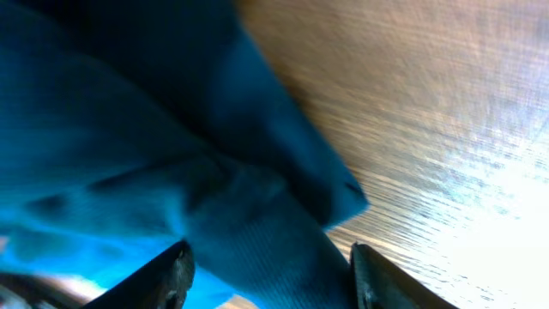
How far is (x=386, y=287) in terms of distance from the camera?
6.9 cm

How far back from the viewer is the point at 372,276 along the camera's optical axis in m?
0.077

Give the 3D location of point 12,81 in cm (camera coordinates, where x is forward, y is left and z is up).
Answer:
(10.7, 10.1, 2.8)

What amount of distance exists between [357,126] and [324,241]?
0.049 meters

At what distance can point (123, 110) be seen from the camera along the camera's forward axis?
121 millimetres

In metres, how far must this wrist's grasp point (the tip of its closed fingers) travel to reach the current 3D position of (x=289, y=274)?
0.010

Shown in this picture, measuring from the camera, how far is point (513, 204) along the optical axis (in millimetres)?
108

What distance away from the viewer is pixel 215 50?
0.118 meters

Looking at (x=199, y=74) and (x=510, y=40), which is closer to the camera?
(x=510, y=40)

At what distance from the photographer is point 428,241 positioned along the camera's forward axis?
0.416 feet

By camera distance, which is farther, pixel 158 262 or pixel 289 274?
pixel 289 274

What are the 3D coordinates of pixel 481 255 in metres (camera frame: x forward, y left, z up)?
(0.121, -0.092, -0.045)

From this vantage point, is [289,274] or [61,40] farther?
[61,40]

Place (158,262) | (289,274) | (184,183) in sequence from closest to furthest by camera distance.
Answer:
(158,262) < (289,274) < (184,183)

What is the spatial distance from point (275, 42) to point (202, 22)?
0.031 meters

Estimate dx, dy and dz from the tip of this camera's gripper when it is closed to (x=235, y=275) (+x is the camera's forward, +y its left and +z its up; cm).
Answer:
(1.0, 1.4, -1.1)

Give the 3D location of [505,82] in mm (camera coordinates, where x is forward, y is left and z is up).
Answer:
(94, -80, 24)

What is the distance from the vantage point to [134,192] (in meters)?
0.124

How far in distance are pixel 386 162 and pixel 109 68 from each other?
131mm

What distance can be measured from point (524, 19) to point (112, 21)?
0.157 metres

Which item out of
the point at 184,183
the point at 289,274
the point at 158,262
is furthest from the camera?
the point at 184,183

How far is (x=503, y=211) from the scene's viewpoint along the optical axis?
0.361 feet

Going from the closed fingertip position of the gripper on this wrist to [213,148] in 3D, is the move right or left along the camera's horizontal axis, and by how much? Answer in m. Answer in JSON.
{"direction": "left", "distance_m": 0.028}

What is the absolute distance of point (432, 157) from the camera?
0.366 ft

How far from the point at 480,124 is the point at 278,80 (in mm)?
79

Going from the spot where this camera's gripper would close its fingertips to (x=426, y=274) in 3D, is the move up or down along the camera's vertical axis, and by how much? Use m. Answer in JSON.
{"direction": "down", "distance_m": 0.024}

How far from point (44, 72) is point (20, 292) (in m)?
0.338
